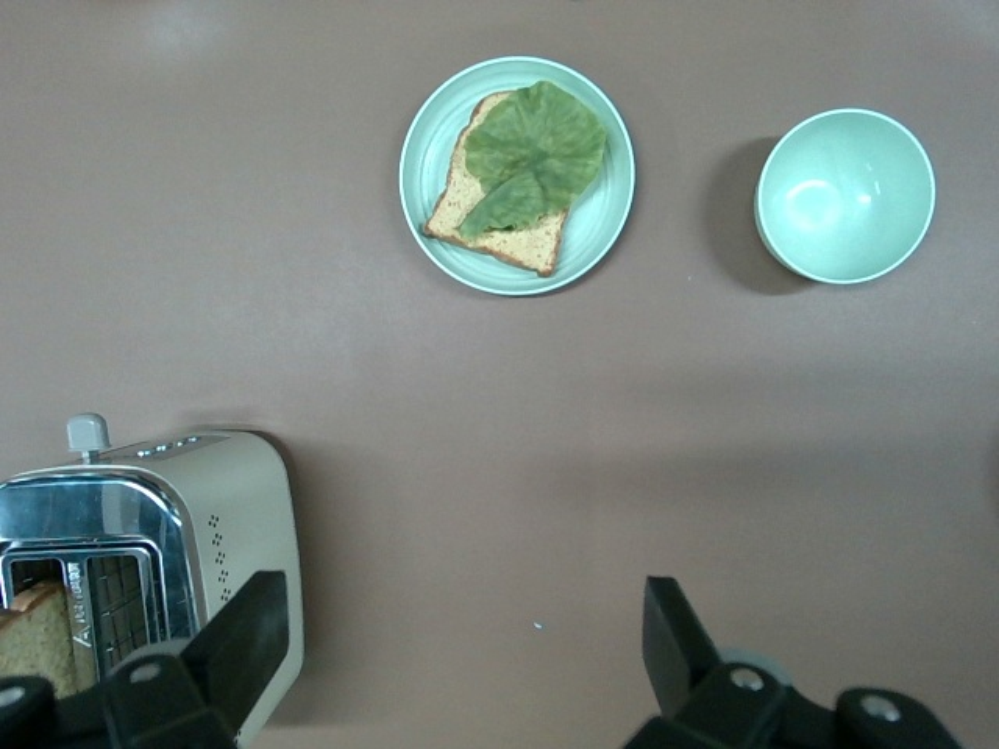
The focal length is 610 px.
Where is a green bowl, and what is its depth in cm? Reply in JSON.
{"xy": [848, 188], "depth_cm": 50.1}
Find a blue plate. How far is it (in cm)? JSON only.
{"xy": [598, 217], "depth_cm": 52.2}
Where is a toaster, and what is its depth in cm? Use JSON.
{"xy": [150, 529], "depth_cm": 38.6}
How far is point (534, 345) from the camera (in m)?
0.542
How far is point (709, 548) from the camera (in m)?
0.545
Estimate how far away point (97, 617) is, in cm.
40.7
